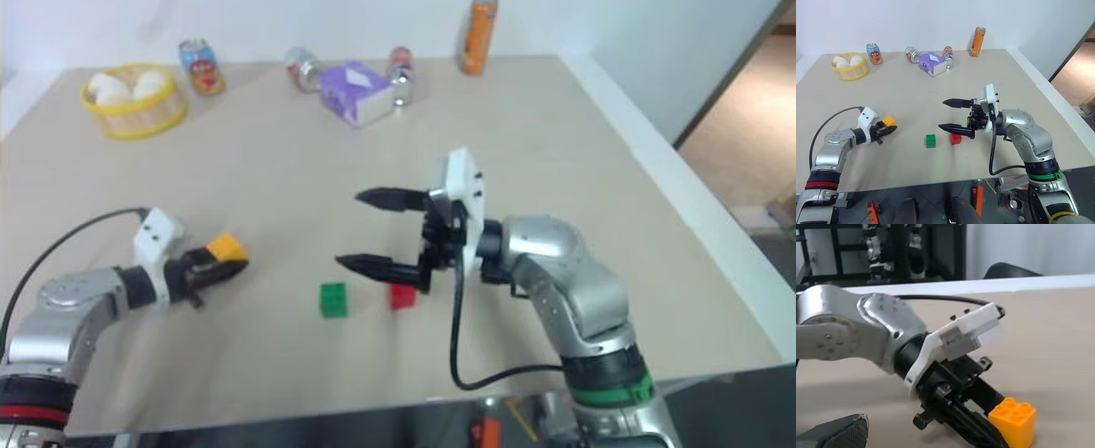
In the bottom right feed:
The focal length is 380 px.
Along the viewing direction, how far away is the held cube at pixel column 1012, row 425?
It's about 30.2 cm away.
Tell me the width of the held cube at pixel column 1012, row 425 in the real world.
It measures about 3.5 cm.
